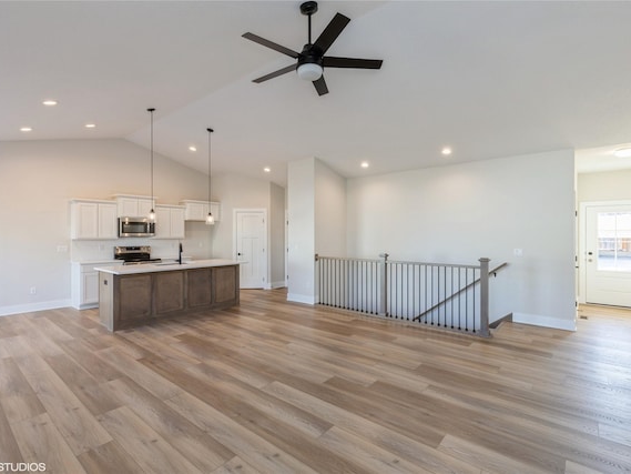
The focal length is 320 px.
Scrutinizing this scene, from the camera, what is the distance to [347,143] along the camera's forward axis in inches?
231

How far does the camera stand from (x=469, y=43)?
323cm

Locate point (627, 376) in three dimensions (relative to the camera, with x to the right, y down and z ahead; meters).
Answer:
(3.20, 1.44, 3.36)

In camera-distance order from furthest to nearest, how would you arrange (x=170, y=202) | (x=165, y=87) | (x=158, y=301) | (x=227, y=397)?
(x=170, y=202)
(x=158, y=301)
(x=165, y=87)
(x=227, y=397)

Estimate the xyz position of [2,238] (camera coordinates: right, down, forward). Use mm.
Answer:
(-5624, 19, 5729)

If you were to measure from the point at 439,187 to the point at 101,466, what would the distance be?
20.7ft

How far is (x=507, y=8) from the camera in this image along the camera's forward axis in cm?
279

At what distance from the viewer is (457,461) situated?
209 centimetres

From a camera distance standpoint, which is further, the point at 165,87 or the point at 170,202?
the point at 170,202

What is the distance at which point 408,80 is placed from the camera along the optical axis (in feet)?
12.9

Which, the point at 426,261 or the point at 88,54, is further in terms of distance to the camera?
the point at 426,261

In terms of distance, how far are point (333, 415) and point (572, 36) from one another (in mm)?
3965

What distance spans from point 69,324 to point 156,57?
4.32m

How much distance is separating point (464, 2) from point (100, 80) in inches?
158

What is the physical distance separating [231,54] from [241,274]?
19.3 feet

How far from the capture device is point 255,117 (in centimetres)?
531

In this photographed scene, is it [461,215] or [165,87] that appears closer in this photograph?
[165,87]

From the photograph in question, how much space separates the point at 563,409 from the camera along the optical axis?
2.72 metres

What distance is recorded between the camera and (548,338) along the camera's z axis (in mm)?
4594

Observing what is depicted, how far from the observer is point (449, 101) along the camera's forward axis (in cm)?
421

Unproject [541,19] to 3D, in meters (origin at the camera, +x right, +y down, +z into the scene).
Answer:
(1.98, -1.90, 2.85)

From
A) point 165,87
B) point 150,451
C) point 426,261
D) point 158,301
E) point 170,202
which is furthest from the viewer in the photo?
point 170,202

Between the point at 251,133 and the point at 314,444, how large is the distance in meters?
5.15
